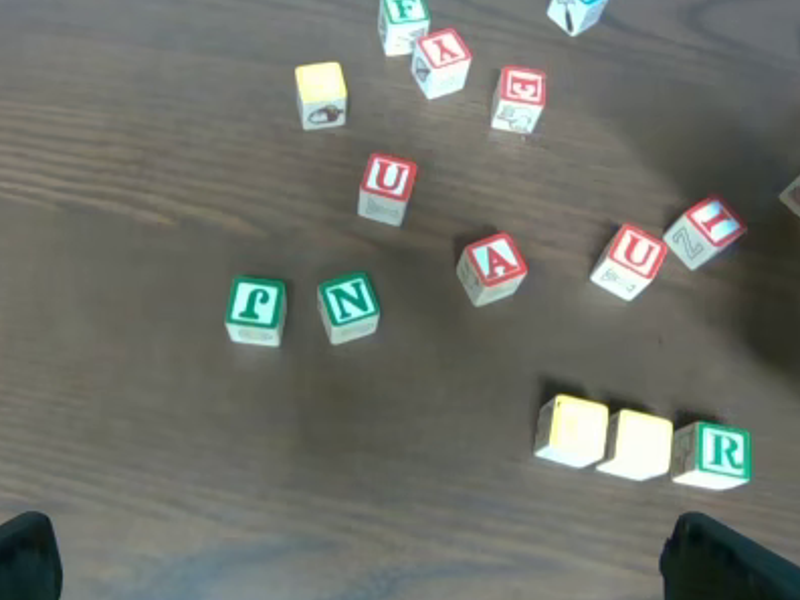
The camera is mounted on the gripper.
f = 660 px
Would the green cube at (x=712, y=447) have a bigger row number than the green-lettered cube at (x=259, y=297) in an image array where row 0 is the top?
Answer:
Yes.
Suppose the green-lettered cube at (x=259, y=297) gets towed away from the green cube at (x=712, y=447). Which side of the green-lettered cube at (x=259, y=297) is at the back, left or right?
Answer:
Right.
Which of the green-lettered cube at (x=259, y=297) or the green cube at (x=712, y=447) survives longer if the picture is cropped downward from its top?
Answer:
The green cube.
